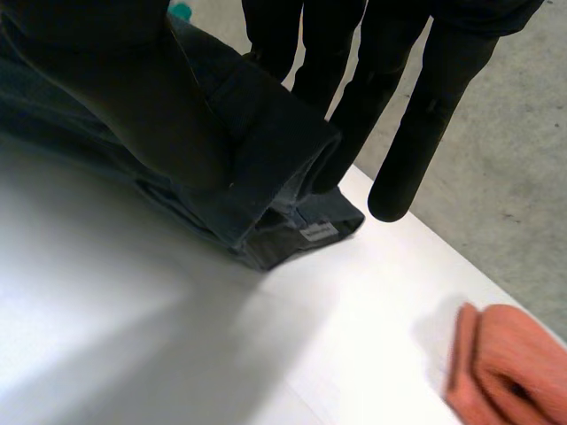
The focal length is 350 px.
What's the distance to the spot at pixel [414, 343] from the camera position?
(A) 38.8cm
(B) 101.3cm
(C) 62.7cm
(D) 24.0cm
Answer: (A) 38.8cm
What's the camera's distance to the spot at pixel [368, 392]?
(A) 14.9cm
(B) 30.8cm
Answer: (B) 30.8cm
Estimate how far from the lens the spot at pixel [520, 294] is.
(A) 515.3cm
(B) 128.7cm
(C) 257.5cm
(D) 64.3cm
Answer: (D) 64.3cm
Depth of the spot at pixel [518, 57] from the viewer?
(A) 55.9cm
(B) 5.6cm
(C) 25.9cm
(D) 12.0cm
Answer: (A) 55.9cm
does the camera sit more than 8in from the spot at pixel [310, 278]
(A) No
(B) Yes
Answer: (B) Yes
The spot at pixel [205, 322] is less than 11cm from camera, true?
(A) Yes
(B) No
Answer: (B) No
